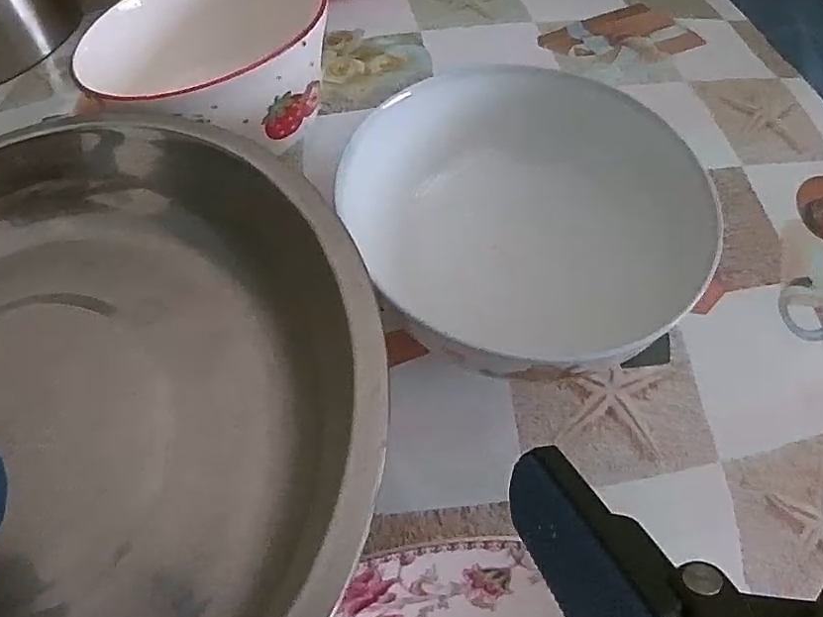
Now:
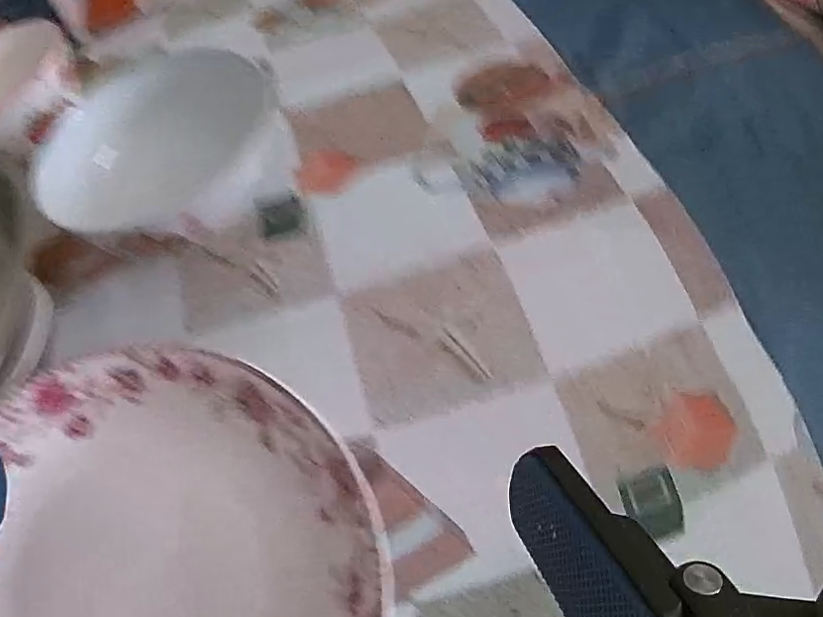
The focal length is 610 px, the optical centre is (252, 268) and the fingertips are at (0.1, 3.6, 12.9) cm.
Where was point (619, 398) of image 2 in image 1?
out of view
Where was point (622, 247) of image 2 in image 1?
out of view
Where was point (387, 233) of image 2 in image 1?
[760, 381]
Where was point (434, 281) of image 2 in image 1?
[816, 460]
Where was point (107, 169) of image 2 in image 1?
[427, 213]
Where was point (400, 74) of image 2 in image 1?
[738, 161]
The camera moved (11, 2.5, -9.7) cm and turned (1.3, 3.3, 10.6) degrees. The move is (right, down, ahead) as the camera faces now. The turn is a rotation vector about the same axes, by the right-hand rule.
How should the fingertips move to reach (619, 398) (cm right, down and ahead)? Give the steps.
Match in image 1: out of view, so can't triangulate
Depth ≈ 17.9 cm
Right of the camera ≈ 12.7 cm
Down from the camera ≈ 4.5 cm
Offset = (right, down, depth) - fingertips = (12.7, 4.5, 17.9) - (0.1, 3.6, 12.9) = (12.6, 0.9, 5.0) cm
Between the fingers? no
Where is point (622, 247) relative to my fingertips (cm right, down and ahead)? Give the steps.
Match in image 1: out of view, so can't triangulate
Depth ≈ 21.0 cm
Right of the camera ≈ 14.7 cm
Down from the camera ≈ -0.8 cm
Offset = (right, down, depth) - fingertips = (14.7, -0.8, 21.0) - (0.1, 3.6, 12.9) = (14.6, -4.4, 8.1) cm
Between the fingers? no
